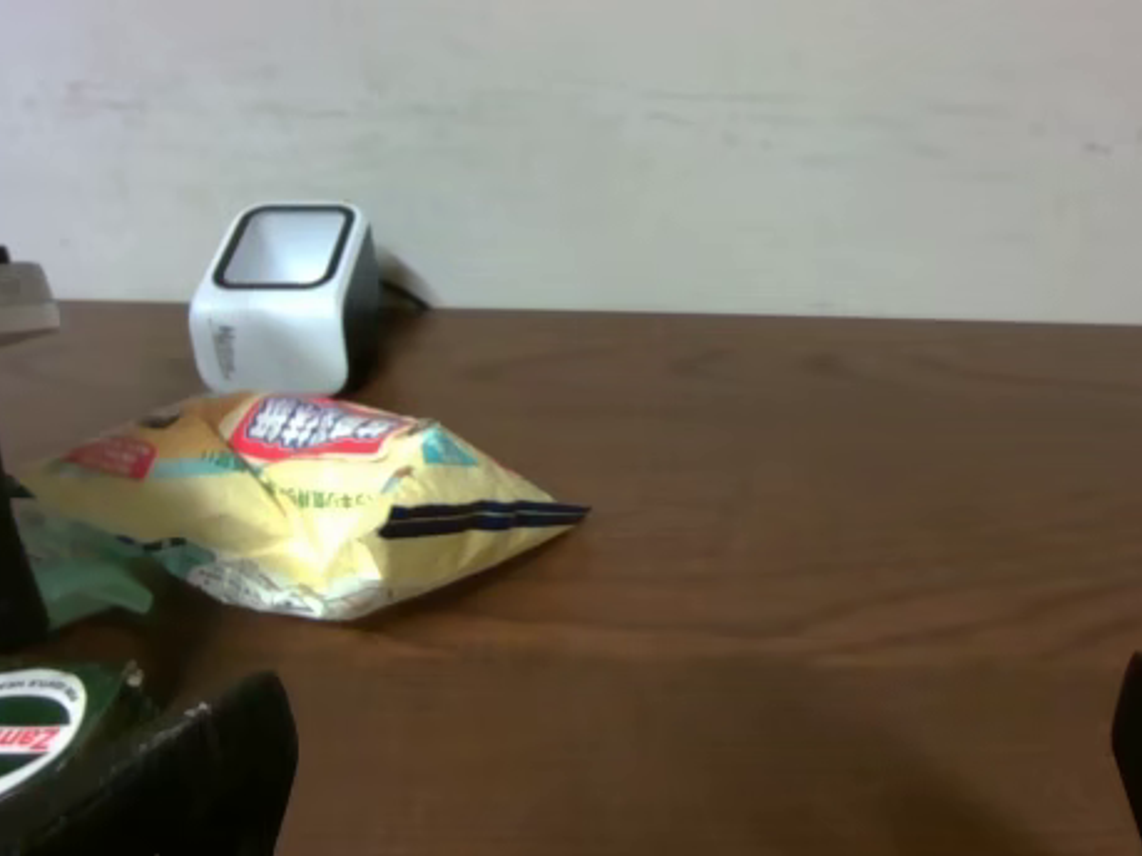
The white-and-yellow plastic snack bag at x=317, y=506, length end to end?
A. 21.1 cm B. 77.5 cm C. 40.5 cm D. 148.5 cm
A

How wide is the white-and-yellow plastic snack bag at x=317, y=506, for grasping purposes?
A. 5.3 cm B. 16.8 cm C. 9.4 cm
C

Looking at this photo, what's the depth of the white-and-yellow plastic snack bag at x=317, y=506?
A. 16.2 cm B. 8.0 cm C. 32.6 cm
C

